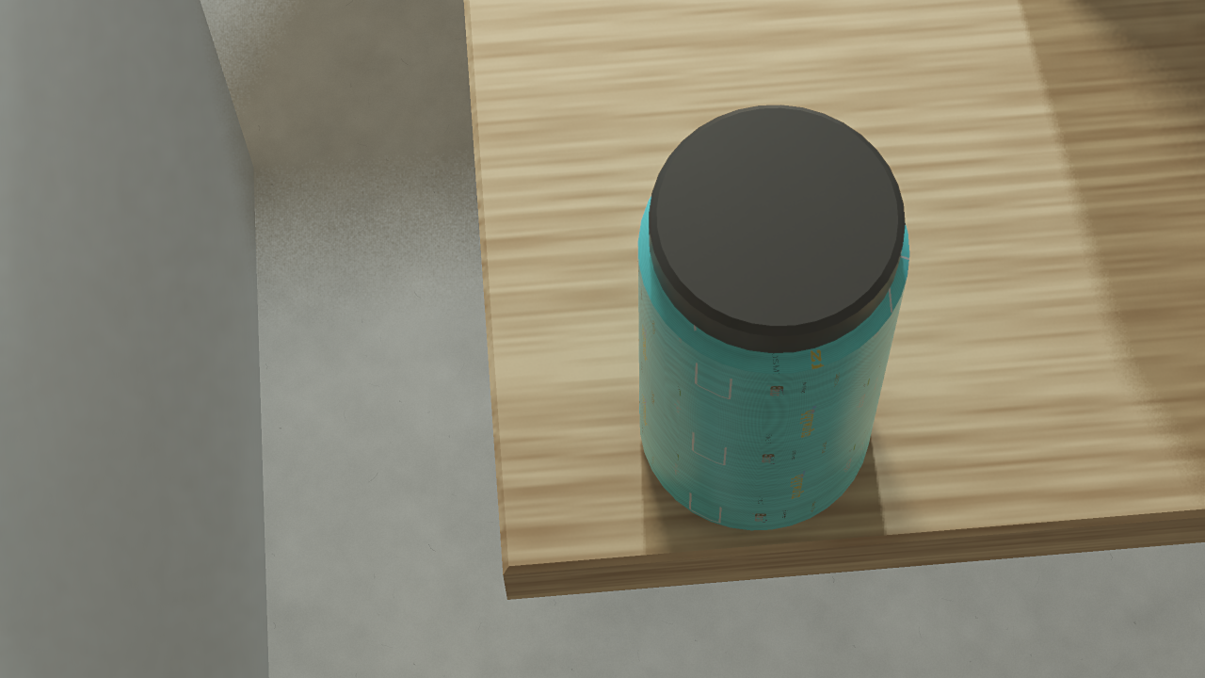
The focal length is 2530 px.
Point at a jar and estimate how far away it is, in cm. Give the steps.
Pixel: (766, 313)
Endpoints: (638, 317), (897, 317)
Apparent size = 897 - 638 = 259 px
Physical size ≈ 7.0 cm
Depth = focal length · physical size / apparent size = 2530 · 7.0 / 259 = 68.4 cm
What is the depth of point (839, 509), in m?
0.773
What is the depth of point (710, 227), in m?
0.642
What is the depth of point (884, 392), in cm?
78.7
